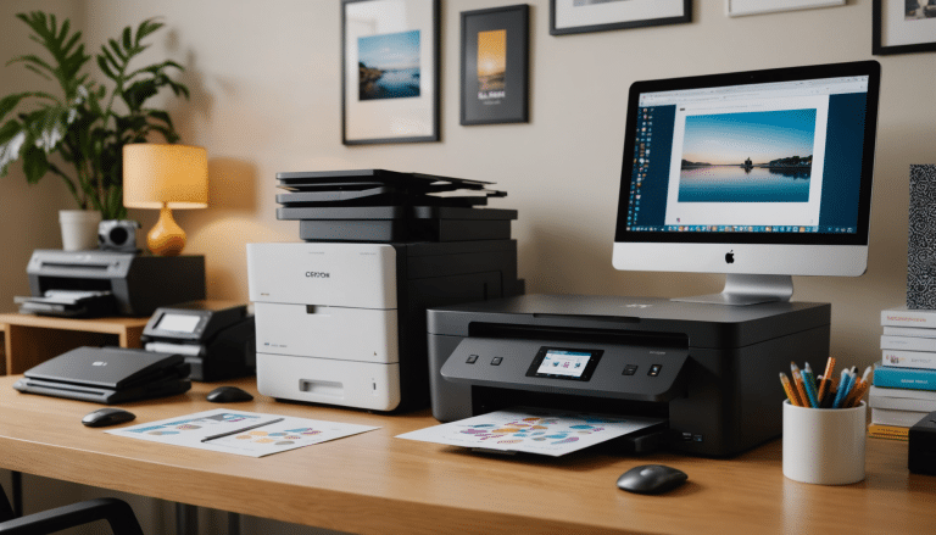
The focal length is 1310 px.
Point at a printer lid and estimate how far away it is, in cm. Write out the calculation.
Position in the image: (635, 316)
Opposite edges: (430, 312), (829, 323)
Size in pixels = √((829 - 430)² + (323 - 312)²) = 399 px
Real size ≈ 49.6 cm
Depth = focal length · real size / size in pixels = 1310 · 49.6 / 399 = 162.8 cm
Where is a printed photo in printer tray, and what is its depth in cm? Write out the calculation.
Position in the image: (531, 432)
Opposite edges: (397, 436), (661, 422)
Size in pixels = √((661 - 397)² + (436 - 422)²) = 264 px
Real size ≈ 31.7 cm
Depth = focal length · real size / size in pixels = 1310 · 31.7 / 264 = 157.3 cm
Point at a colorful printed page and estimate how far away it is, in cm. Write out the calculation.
Position in the image: (240, 433)
Opposite edges: (109, 430), (377, 428)
Size in pixels = √((377 - 109)² + (430 - 428)²) = 268 px
Real size ≈ 34.1 cm
Depth = focal length · real size / size in pixels = 1310 · 34.1 / 268 = 166.7 cm
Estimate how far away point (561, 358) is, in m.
1.607
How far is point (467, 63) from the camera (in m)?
2.177
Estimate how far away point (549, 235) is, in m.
2.127
